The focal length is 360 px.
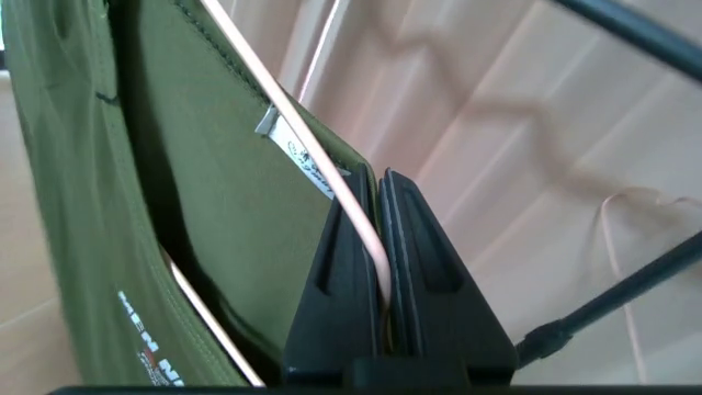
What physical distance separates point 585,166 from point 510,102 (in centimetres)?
14.4

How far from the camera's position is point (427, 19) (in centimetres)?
53.8

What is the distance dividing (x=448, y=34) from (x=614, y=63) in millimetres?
220

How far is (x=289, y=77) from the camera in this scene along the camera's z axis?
0.715 metres

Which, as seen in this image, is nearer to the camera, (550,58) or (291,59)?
(550,58)

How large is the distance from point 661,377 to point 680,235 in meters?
0.310

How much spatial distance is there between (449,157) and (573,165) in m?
0.186

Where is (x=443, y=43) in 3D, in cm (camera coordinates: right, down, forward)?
(14.3, -23.8, 53.9)

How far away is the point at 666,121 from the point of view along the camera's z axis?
0.447 m

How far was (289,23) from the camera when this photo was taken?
0.631 metres

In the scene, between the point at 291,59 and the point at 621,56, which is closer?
the point at 621,56

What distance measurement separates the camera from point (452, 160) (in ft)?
2.024

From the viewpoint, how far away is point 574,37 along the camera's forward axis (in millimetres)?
459

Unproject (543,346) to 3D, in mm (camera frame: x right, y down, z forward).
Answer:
(239, 180, 436)

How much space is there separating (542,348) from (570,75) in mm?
361

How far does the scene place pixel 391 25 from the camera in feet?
1.857

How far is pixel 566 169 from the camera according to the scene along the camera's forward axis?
0.536m

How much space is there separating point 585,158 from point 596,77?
11.5 centimetres

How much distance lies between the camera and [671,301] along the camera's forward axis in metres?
0.567

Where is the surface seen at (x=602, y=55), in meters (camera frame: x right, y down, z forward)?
(0.326, -0.187, 0.453)
